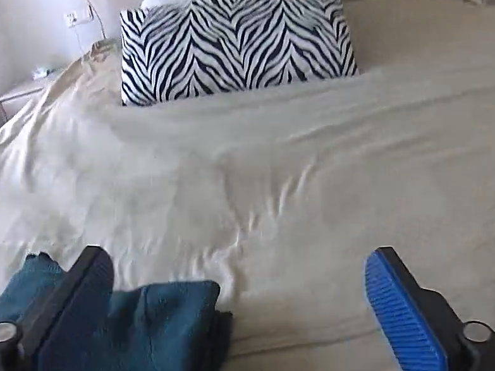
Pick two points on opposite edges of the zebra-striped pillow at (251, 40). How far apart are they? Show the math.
Real span ≈ 62.5 cm
Edge pixels: (121, 59), (347, 26)
Span in the image = √((347 - 121)² + (59 - 26)²) = 228 px
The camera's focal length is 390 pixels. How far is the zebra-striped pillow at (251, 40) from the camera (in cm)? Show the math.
Distance from the camera = focal length · real span / span in the image = 390 · 62.5 / 228 = 106.9 cm
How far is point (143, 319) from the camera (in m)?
0.32
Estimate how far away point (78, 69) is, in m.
1.69
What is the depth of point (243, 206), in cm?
51.8
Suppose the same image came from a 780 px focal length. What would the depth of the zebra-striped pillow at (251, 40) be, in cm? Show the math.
Distance from the camera = focal length · real span / span in the image = 780 · 62.5 / 228 = 213.8 cm
